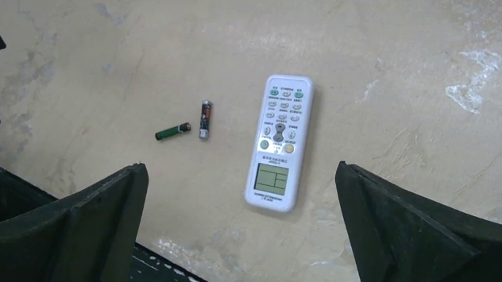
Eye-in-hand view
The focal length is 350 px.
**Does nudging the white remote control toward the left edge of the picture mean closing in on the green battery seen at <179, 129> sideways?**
Yes

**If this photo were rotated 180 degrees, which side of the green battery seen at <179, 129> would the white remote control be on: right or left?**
Left

